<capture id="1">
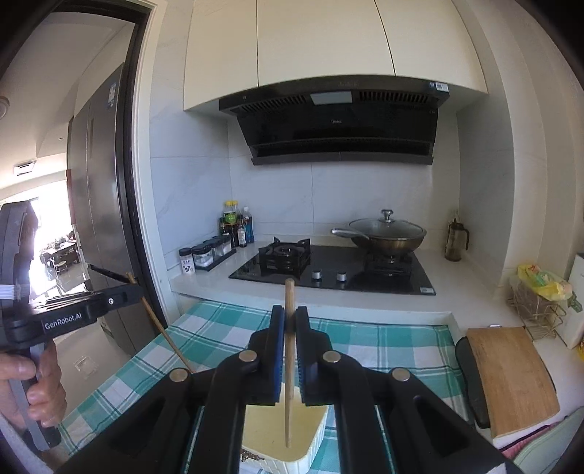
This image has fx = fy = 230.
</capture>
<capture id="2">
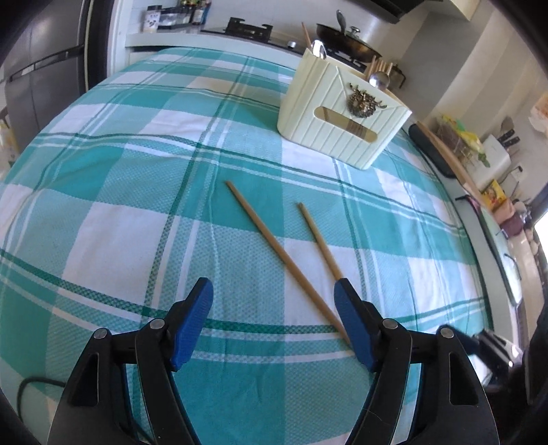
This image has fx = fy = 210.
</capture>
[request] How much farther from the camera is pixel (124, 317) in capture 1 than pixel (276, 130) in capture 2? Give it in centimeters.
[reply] 77.4 cm
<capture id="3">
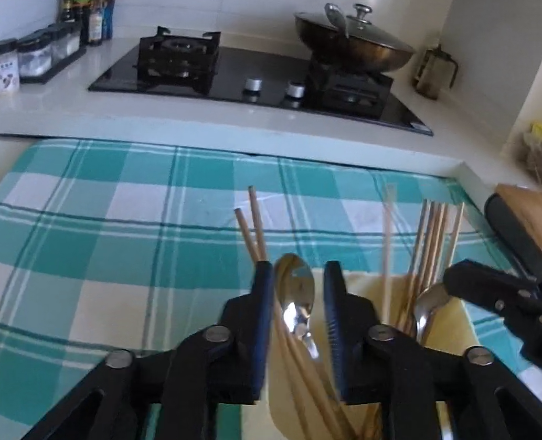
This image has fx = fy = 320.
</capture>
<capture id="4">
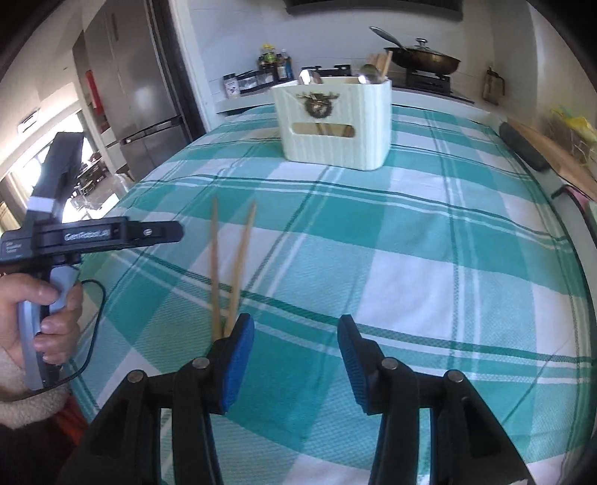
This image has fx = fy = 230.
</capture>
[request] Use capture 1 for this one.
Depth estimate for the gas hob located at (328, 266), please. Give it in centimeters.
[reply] about 89.0 cm
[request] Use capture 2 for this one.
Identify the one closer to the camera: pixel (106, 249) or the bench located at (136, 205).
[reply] pixel (106, 249)
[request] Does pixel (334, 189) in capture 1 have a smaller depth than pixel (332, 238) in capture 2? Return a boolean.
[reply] false
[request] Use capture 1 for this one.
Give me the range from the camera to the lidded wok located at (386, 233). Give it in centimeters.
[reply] about 71.6 cm
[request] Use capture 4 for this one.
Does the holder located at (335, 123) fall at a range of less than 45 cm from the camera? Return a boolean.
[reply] true
